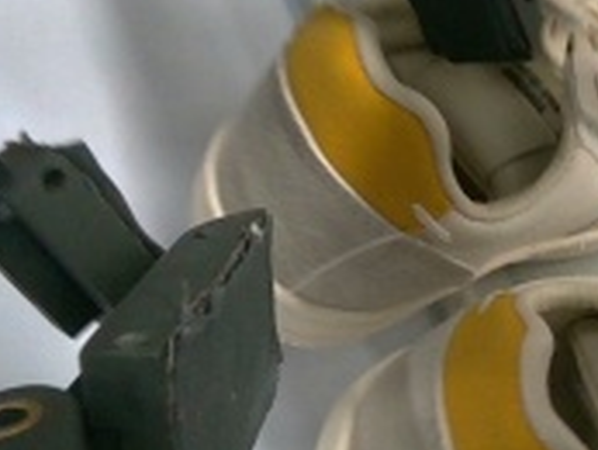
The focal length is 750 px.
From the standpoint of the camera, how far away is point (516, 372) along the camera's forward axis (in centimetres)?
11.9

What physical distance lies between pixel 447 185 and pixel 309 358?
75 millimetres

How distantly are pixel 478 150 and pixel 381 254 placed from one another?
0.028 metres

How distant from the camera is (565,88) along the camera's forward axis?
140 millimetres

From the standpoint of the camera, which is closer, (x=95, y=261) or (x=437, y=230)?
(x=95, y=261)

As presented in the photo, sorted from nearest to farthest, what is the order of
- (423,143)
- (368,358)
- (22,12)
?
1. (423,143)
2. (368,358)
3. (22,12)

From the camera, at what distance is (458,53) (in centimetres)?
14.4

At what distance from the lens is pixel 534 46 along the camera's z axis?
0.136m

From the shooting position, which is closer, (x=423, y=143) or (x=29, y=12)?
(x=423, y=143)

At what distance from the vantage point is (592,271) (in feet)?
0.708

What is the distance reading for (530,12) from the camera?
0.134 meters

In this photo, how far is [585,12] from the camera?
0.134 metres

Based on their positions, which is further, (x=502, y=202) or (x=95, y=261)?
(x=502, y=202)

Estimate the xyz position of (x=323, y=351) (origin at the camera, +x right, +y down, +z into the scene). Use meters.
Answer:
(0.007, 0.033, 0.196)

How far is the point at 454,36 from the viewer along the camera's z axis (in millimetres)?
142

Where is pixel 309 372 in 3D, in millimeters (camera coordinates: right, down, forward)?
(3, 37, 194)

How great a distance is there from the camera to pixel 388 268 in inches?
5.99

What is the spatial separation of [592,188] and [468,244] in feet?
0.088

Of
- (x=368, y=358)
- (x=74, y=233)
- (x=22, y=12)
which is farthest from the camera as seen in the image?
(x=22, y=12)

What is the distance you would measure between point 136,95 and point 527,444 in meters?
0.154

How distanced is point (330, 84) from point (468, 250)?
4.2 cm

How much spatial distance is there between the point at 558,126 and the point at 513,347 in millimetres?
50

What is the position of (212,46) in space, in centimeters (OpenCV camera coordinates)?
(-2.5, -5.4, 23.6)
